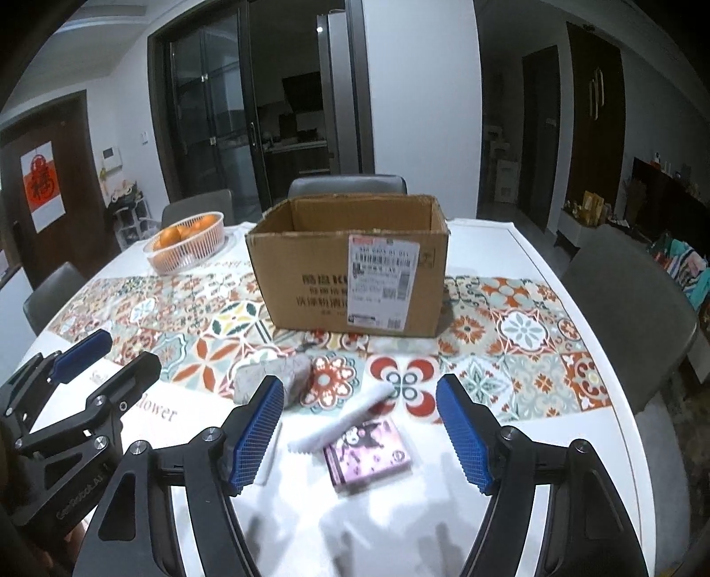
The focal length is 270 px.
Out of the surface at x=511, y=198 and the surface at x=346, y=208, closest to the camera is the surface at x=346, y=208.
The pink printed packet at x=366, y=448 has a depth from the camera of 9 inches.
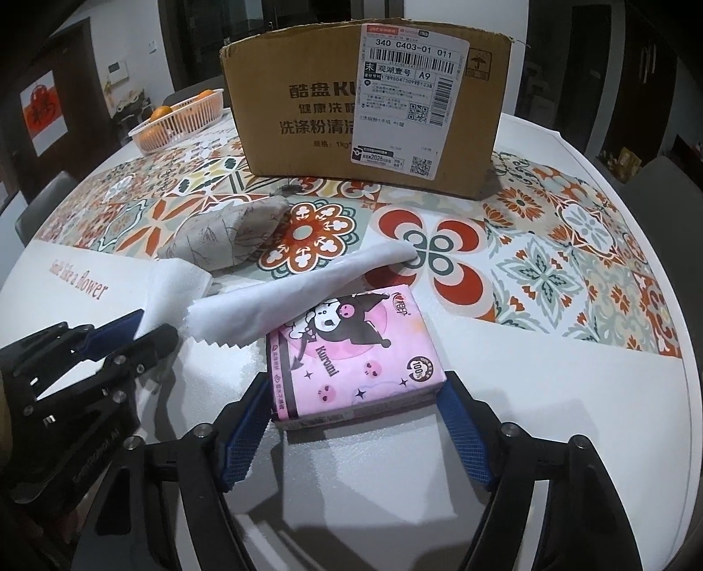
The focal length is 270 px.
The surface at x=283, y=314 has a depth from the camera of 4 inches.
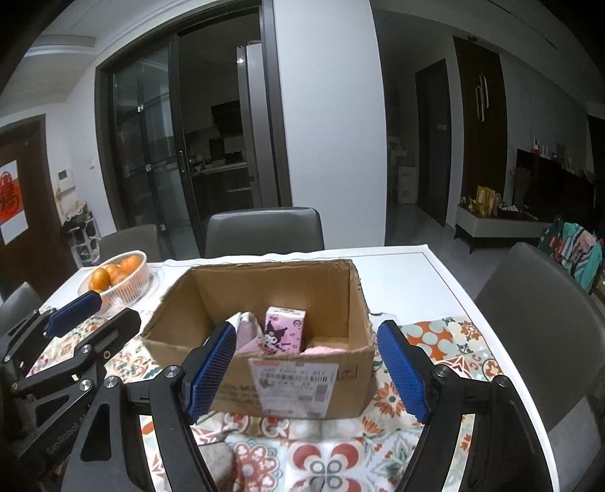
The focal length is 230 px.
The brown cardboard box at x=303, y=394 has a depth from the camera of 8 inches.
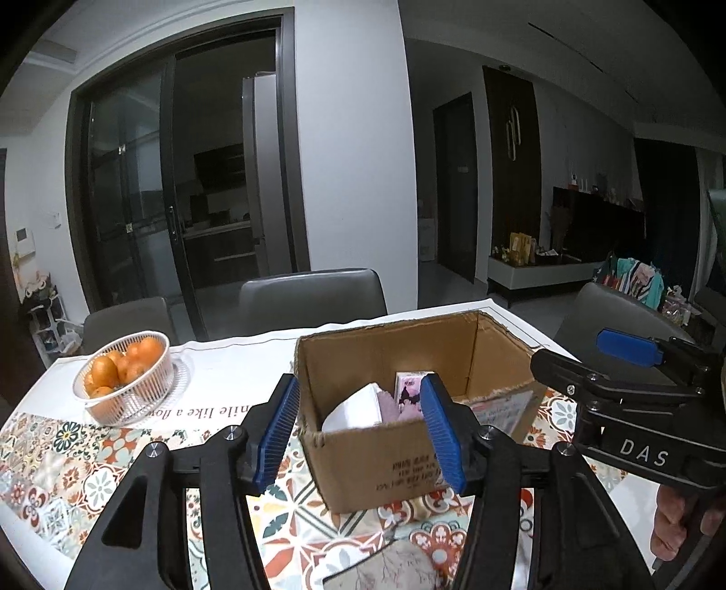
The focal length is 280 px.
The white folded cloth at x=356, y=411 has a depth from the camera of 12 inches.
